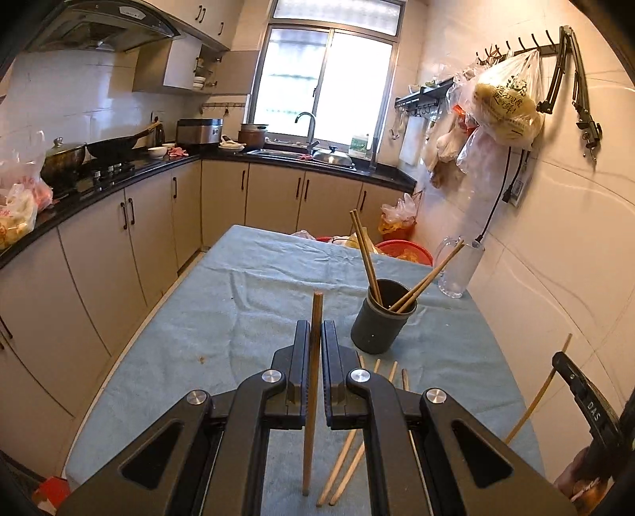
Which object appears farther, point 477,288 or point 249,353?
point 477,288

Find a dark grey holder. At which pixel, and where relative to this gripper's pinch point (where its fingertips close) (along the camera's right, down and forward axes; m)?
(382, 326), offset (0.099, 0.057, 0.216)

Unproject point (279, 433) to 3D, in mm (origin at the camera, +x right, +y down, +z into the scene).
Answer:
(-44, 204, 241)

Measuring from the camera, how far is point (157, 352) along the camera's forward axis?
288 millimetres

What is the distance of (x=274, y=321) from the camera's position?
404mm

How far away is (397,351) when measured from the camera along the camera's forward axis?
1.296ft

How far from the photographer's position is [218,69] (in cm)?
148.7

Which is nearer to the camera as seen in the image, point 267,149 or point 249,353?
point 249,353

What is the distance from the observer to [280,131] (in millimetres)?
1928

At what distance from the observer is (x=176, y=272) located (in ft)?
4.785

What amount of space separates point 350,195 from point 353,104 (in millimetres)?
958

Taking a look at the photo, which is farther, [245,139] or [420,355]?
[245,139]

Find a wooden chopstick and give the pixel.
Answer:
(314, 381)

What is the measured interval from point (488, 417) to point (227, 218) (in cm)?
177.0

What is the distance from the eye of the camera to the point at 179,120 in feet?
4.181

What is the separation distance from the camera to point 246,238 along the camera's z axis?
2.054 feet

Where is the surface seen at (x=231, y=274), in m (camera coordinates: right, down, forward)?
(-0.177, 0.020, 0.487)

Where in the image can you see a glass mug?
[458, 270]

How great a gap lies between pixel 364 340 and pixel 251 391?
334 mm

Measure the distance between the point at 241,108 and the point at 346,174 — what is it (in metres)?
1.155
